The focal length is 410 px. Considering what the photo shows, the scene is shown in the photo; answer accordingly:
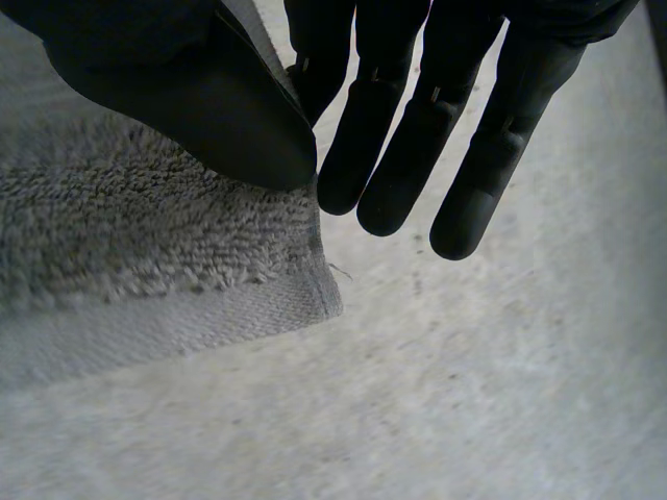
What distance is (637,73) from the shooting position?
3.332 ft

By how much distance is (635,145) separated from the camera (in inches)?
39.47

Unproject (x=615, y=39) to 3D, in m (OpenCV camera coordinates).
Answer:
(0.684, -0.498, 0.974)

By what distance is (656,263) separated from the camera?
1033mm

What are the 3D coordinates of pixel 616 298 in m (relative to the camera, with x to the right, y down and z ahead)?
(0.668, 0.121, 0.948)

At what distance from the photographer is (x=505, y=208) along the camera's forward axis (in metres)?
0.783

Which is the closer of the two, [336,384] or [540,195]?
[336,384]

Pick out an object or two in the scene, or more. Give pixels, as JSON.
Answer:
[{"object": "grey towel", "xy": [136, 239]}]

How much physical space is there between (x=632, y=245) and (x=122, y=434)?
3.679 feet

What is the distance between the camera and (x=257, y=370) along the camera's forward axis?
54.7 cm

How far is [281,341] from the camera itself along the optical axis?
56.4cm

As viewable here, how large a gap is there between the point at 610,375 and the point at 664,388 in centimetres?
24.3

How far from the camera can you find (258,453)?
21.42 inches

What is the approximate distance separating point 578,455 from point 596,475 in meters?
0.083

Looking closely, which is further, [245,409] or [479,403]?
[479,403]

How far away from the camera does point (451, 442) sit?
2.300ft

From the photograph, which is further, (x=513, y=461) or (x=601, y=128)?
(x=601, y=128)

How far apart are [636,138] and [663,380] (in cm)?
61.8
